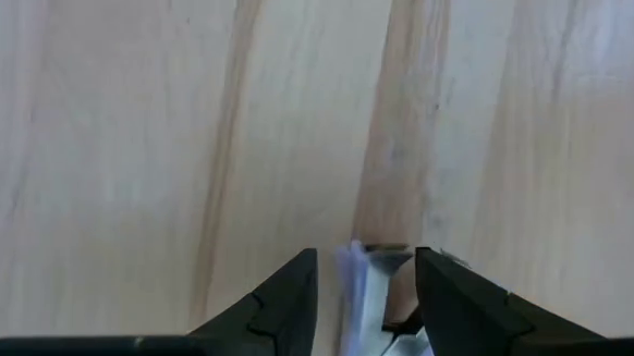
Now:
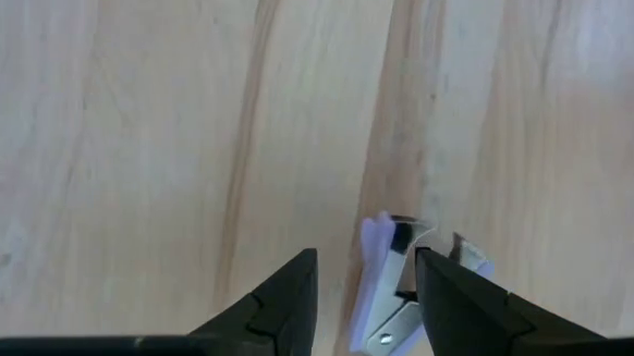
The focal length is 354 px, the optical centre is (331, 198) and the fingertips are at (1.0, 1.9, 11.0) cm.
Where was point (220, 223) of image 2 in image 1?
[195, 244]
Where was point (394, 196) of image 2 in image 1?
[392, 219]
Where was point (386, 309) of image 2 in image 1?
[375, 347]
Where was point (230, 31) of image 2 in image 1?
[205, 33]
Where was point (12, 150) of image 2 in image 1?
out of view
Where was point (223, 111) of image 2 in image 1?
[198, 121]
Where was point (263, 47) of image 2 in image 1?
[243, 50]
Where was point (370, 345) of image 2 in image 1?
out of view
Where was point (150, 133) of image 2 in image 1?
[111, 146]
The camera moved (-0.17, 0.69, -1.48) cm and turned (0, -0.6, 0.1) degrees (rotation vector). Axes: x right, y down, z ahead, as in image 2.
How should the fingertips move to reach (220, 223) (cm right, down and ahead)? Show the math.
In image 1: (195, 244)
Lens distortion: small
Without the rotation = (195, 244) rotated by (0, 0.6, -0.1) degrees = (199, 244)
Disparity in x = 199 − 220 = -21 px
Pixels from centre = 199 − 331 = -132 px
Depth = (focal length × move right − pixels from centre × move ahead) / disparity = (354 × (-0.17) − (-132) × (-1.48)) / (-21) = (-60.18 − 195.36) / (-21) = -255.54 / (-21) = 12.2 cm
Right of the camera = (x − centre x) × depth / focal length = (220 − 331) × 12.2 / 354 = -3.8 cm
Down from the camera = (y − centre y) × depth / focal length = (223 − 198) × 12.2 / 354 = 0.9 cm
From the fingertips = (right, down, depth) − fingertips = (-3.8, 0.9, 12.2) − (1.0, 1.9, 11.0) = (-4.8, -1.0, 1.2) cm
If I closed now, would that point be between the fingertips? maybe
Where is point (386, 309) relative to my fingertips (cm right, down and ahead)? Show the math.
In image 1: (375, 347)
Lens distortion: small
Without the rotation = (375, 347) rotated by (0, 0.6, -0.1) degrees = (379, 347)
Disparity in y = 347 − 309 = 38 px
Pixels from centre = 347 − 198 = 149 px
Depth = (focal length × move down − pixels from centre × move ahead) / disparity = (354 × 0.69 − 149 × (-1.48)) / 38 = (244.26 − (-220.52)) / 38 = 464.78 / 38 = 12.2 cm
Right of the camera = (x − centre x) × depth / focal length = (386 − 331) × 12.2 / 354 = 1.9 cm
Down from the camera = (y − centre y) × depth / focal length = (309 − 198) × 12.2 / 354 = 3.8 cm
From the fingertips = (right, down, depth) − fingertips = (1.9, 3.8, 12.2) − (1.0, 1.9, 11.0) = (0.9, 1.9, 1.2) cm
If I closed now, would that point be between the fingertips? no
